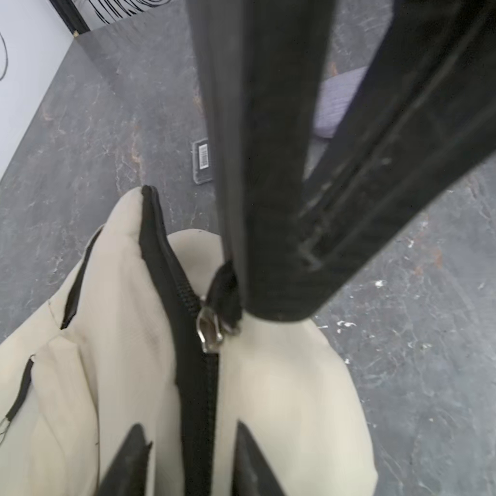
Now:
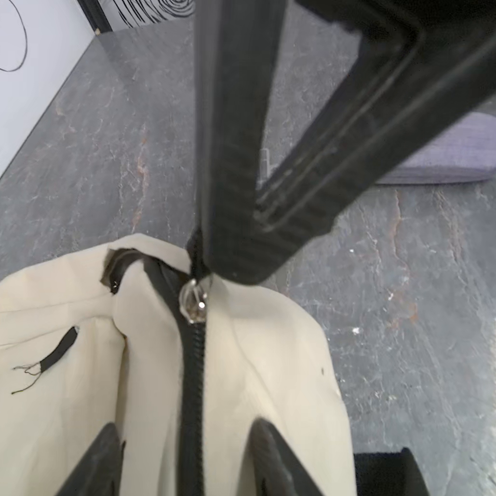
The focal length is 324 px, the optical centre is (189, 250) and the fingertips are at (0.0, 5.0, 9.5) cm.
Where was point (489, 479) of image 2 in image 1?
out of view
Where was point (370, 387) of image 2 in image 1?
[401, 338]
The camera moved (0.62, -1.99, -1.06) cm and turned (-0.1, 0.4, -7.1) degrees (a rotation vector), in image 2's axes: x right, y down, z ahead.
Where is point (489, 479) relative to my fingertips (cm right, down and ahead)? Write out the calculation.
Match in image 1: out of view, so can't triangulate
Estimated depth ~ 20.4 cm
Right of the camera ~ 19.0 cm
Down from the camera ~ 13.6 cm
From the fingertips = (right, down, depth) - fingertips = (19.0, 13.6, 20.4) - (0.0, 5.0, 9.5) = (19.0, 8.6, 10.9) cm
Between the fingers? no
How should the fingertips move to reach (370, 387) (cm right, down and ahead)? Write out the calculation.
Match in image 1: (401, 338)
Lens distortion: small, but non-square pixels can throw off triangulation
Estimated depth ~ 24.8 cm
Right of the camera ~ 13.9 cm
Down from the camera ~ 9.8 cm
From the fingertips = (right, down, depth) - fingertips = (13.9, 9.8, 24.8) - (0.0, 5.0, 9.5) = (13.9, 4.8, 15.3) cm
Between the fingers? no
